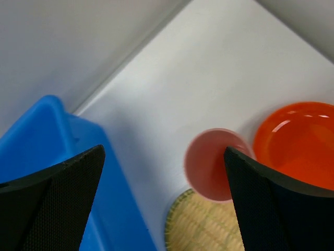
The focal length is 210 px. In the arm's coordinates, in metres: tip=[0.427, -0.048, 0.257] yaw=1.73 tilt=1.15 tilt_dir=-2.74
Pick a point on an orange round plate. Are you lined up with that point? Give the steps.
Orange round plate: at (297, 144)
Where the gripper would land if lowered vertically: (234, 161)
Offset right in the image ≈ 0.098 m
Offset up in the image ≈ 0.025 m
Image right, in the arm's axes = (cos(yaw), sin(yaw)) = (cos(1.73), sin(1.73)) = (-0.159, 0.987)
Image up, in the arm's axes = (-sin(yaw), cos(yaw)) = (-0.987, -0.159)
Move = offset right × image right + offset up × image up = 0.098 × (-0.159, 0.987) + 0.025 × (-0.987, -0.159) = (-0.040, 0.093) m
Target = tip + move = (0.427, -0.048) + (-0.040, 0.093) = (0.387, 0.045) m
Distance to move = √((-0.040)² + 0.093²) = 0.101 m
Lined up (within 0.02 m)? 0.101 ≥ 0.02, so no
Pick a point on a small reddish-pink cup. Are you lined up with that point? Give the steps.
Small reddish-pink cup: at (211, 164)
Where the gripper would land if lowered vertically: (234, 161)
Offset right in the image ≈ -0.025 m
Offset up in the image ≈ -0.006 m
Image right, in the arm's axes = (cos(yaw), sin(yaw)) = (cos(1.73), sin(1.73)) = (-0.159, 0.987)
Image up, in the arm's axes = (-sin(yaw), cos(yaw)) = (-0.987, -0.159)
Move = offset right × image right + offset up × image up = -0.025 × (-0.159, 0.987) + (-0.006) × (-0.987, -0.159) = (0.010, -0.024) m
Target = tip + move = (0.427, -0.048) + (0.010, -0.024) = (0.437, -0.072) m
Distance to move = √(0.010² + (-0.024)²) = 0.026 m
Lined up (within 0.02 m)? 0.026 ≥ 0.02, so no
